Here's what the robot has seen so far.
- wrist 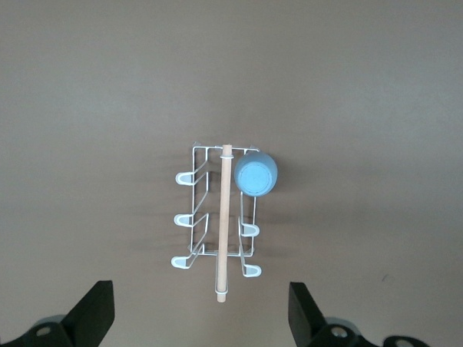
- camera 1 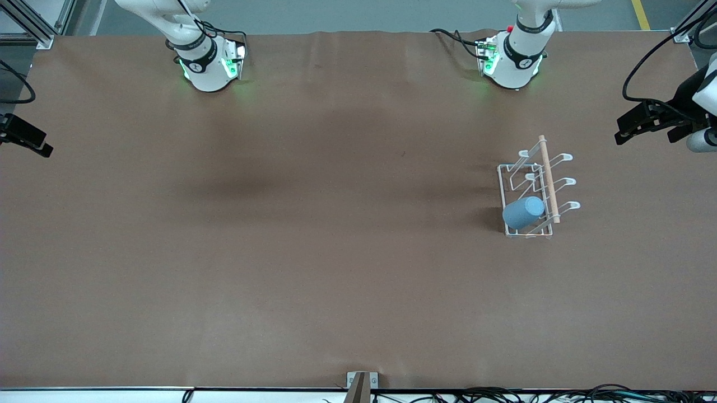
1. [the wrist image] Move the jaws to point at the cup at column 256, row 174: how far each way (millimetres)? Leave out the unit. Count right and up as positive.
65, 56
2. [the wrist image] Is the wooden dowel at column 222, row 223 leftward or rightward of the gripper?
right
